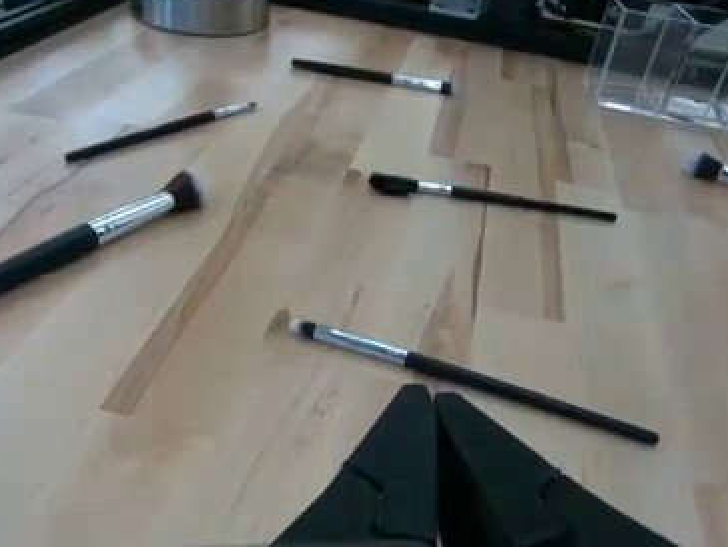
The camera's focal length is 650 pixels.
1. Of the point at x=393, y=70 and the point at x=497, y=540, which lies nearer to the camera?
the point at x=497, y=540
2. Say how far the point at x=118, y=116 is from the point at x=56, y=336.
208 millimeters
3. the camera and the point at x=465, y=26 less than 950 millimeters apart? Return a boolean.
true
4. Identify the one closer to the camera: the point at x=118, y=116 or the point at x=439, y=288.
the point at x=439, y=288
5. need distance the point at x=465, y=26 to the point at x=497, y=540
661 millimeters
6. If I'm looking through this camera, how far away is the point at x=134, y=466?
205 millimeters
